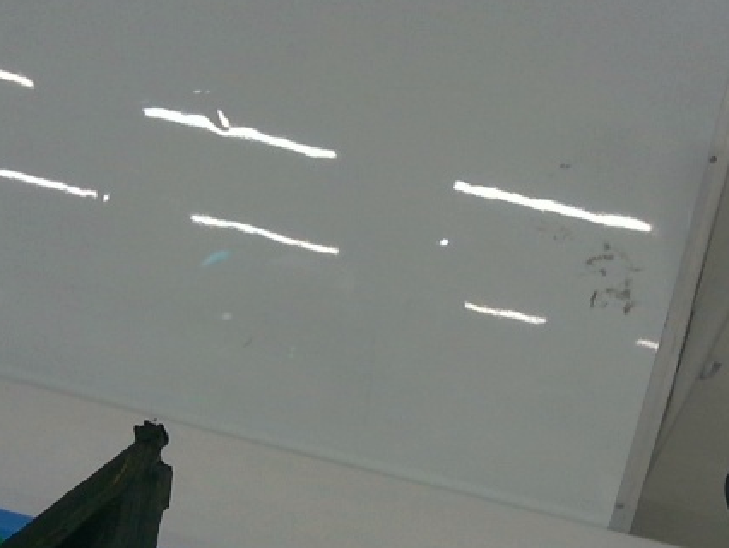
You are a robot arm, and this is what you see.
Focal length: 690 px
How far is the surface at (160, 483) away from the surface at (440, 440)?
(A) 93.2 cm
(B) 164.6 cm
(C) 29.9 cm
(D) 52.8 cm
(D) 52.8 cm
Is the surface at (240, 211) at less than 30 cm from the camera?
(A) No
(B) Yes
(A) No
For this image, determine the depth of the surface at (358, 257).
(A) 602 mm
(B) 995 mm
(A) 602 mm
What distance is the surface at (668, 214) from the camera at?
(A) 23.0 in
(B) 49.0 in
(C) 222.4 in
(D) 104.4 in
(A) 23.0 in
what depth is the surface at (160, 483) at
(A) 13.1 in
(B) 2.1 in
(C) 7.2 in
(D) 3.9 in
(D) 3.9 in
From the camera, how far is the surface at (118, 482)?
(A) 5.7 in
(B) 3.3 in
(B) 3.3 in
